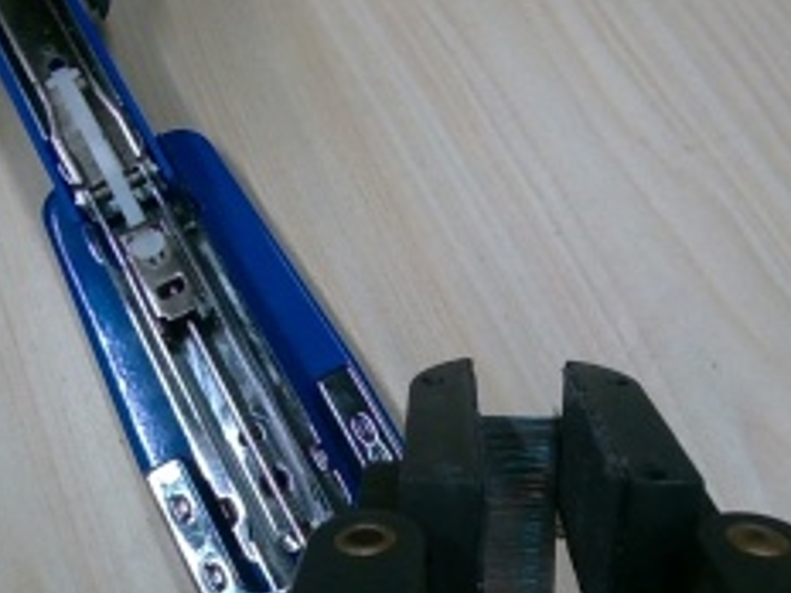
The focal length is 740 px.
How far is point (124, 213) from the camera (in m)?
0.17
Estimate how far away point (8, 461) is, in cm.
18.4
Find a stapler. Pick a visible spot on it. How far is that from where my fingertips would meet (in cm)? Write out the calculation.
Where the fingertips would meet: pixel (514, 421), depth ≈ 11.2 cm
Stapler: pixel (254, 414), depth ≈ 16.8 cm
Ahead = object depth - fingertip depth = 16.8 - 11.2 = 5.6 cm
Right of the fingertips ≈ -5.4 cm
Down from the fingertips ≈ 0.2 cm
Total distance = √(ahead² + right² + down²) = √(5.6² + (-5.4)² + 0.2²) = 7.8 cm
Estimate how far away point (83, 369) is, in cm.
19.2
